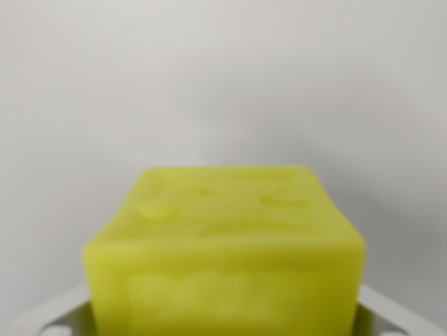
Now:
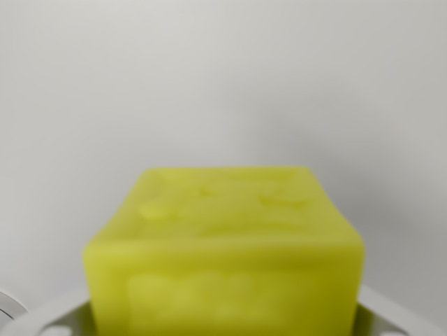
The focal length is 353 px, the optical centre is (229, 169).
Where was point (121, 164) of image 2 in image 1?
[56, 223]
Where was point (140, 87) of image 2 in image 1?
[82, 98]
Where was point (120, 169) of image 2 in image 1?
[55, 230]
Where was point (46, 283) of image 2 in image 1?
out of view
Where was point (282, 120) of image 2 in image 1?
[319, 152]
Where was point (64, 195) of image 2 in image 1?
out of view
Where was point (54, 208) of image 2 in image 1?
out of view
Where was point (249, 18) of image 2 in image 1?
out of view
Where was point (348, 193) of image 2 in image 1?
[422, 265]
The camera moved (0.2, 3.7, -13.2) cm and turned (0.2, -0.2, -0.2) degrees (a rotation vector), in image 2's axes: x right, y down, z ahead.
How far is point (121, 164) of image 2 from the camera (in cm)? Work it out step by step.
Match in image 1: (56, 223)
Lens distortion: small
With the camera's turn undone = (56, 223) rotated by (-0.2, 0.2, 0.2) degrees = (57, 224)
Disparity in x = 57 - 121 = -64 px
Pixels from centre = 57 - 229 = -172 px
Depth = (focal length × move right - pixels from centre × move ahead) / disparity = (353 × 0.2 - (-172) × (-13.2)) / (-64) = (70.6 - 2270.4) / (-64) = -2199.8 / (-64) = 34.4 cm
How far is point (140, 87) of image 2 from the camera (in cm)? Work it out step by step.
Match in image 1: (82, 98)
Lens distortion: small
With the camera's turn undone = (82, 98) rotated by (-0.2, 0.2, 0.2) degrees = (84, 99)
Disparity in x = 84 - 140 = -56 px
Pixels from centre = 84 - 229 = -145 px
Depth = (focal length × move right - pixels from centre × move ahead) / disparity = (353 × 0.2 - (-145) × (-13.2)) / (-56) = (70.6 - 1914) / (-56) = -1843.4 / (-56) = 32.9 cm
